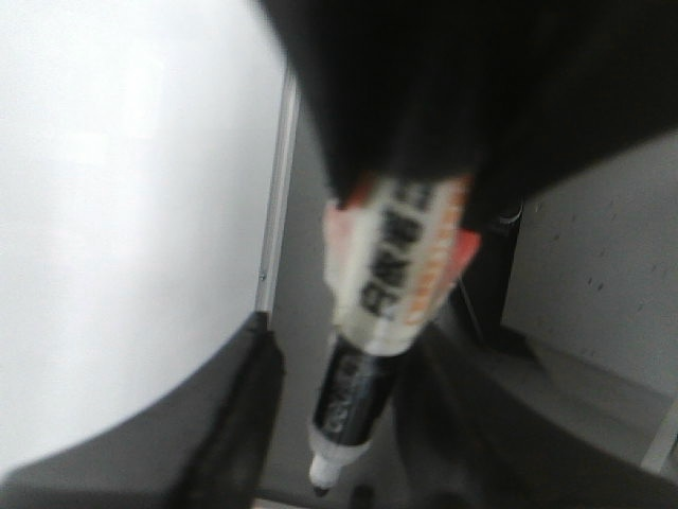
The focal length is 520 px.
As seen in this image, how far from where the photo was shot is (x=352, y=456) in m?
0.106

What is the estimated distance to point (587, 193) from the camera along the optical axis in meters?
0.684

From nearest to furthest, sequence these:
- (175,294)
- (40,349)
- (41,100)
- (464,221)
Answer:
(464,221), (41,100), (40,349), (175,294)

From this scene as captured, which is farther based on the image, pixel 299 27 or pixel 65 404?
pixel 65 404

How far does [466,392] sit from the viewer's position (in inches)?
3.40

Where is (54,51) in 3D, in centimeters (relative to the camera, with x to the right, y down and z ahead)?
(-13.7, -8.6, 25.2)

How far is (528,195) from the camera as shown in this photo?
0.067 meters

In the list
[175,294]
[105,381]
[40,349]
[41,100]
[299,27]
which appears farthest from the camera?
[175,294]

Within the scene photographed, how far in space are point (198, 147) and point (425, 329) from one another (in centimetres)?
24.8

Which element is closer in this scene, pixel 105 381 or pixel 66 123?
pixel 66 123

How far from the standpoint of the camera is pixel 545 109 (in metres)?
0.050

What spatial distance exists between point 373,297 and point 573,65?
4.8 centimetres

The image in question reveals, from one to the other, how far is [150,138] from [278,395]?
0.225m

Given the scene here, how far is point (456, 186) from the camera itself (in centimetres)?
6.7

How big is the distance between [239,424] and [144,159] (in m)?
0.247

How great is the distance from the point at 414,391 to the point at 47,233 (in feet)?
0.765

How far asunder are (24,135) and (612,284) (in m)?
0.609

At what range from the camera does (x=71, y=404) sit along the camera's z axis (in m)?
0.293

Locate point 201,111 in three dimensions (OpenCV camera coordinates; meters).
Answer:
(-0.085, -0.073, 0.321)

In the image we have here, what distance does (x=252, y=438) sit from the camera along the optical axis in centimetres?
9.2

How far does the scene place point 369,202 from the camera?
0.247ft

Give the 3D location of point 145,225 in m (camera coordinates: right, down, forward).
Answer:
(-0.114, -0.003, 0.306)

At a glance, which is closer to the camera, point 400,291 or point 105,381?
point 400,291
